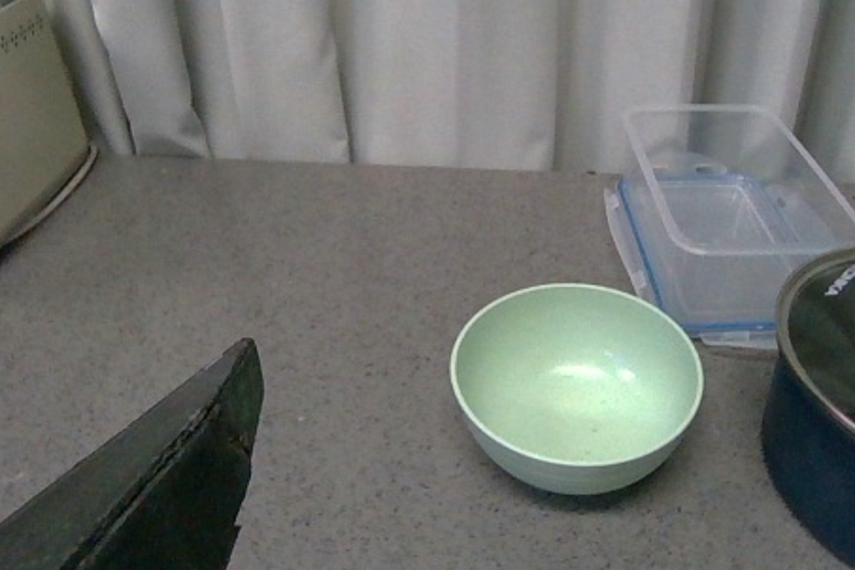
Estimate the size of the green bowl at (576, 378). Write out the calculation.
Physical size ≈ 13.0 cm
Opposite edges: (453, 388), (701, 388)
Size in the image = 701 − 453 = 248 px
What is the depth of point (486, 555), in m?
0.368
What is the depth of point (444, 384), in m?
0.469
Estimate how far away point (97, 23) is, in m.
0.641
